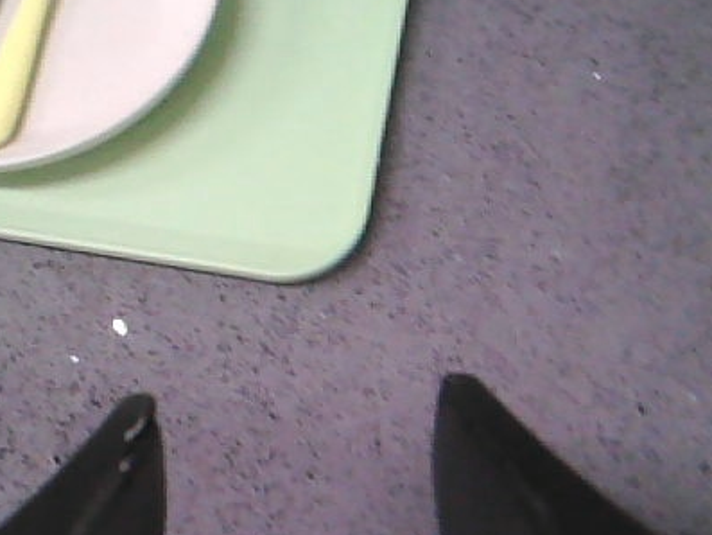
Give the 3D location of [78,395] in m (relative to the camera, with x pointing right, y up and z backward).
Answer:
(-0.108, -0.050, -0.341)

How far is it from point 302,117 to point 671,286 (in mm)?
168

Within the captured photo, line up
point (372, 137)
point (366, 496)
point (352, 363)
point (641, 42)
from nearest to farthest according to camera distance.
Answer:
1. point (366, 496)
2. point (352, 363)
3. point (372, 137)
4. point (641, 42)

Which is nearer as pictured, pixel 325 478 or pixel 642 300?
pixel 325 478

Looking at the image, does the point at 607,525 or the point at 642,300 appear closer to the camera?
the point at 607,525

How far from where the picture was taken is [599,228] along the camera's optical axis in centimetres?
36.7

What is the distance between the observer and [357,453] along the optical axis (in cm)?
32.8

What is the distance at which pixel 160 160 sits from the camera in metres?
0.387

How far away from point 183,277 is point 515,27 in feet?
0.639

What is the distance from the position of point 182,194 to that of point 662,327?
0.200 metres

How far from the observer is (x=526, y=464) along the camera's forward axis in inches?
3.69

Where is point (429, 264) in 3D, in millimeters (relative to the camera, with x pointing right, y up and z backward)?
(30, 1, -361)

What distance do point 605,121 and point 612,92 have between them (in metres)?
0.016

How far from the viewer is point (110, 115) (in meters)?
0.400

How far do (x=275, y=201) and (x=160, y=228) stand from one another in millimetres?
50

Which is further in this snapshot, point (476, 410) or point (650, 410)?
point (650, 410)

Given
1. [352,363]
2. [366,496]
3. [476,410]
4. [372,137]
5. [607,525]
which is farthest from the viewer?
[372,137]

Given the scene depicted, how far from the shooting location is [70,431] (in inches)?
13.17

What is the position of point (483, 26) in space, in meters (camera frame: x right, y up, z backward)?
(0.060, 0.114, -0.417)

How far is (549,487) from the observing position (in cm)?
8.9

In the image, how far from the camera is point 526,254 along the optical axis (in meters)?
0.363

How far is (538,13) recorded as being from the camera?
0.419 metres

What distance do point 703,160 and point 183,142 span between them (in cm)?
22.2
